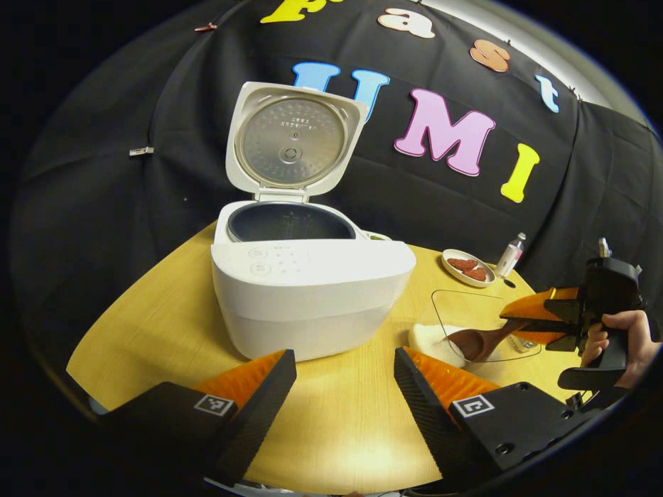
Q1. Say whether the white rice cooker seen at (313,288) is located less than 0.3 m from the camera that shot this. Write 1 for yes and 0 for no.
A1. 1

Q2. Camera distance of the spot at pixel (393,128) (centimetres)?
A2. 63.1 cm

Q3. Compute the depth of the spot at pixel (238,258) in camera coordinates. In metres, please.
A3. 0.181 m

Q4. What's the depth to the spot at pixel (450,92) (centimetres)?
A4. 53.6 cm

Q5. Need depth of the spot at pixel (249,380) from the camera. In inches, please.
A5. 3.8 in

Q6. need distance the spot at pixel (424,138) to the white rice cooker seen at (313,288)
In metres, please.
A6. 0.723 m

